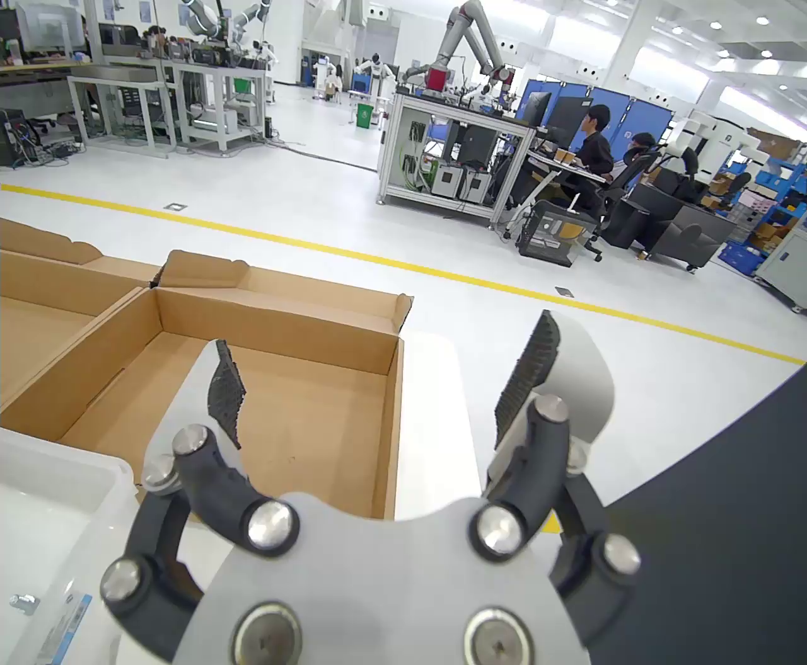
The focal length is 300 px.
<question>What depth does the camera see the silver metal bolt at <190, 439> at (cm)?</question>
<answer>About 7.6 cm from the camera.</answer>
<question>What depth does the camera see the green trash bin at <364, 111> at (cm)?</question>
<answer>Estimated at 550.6 cm.</answer>
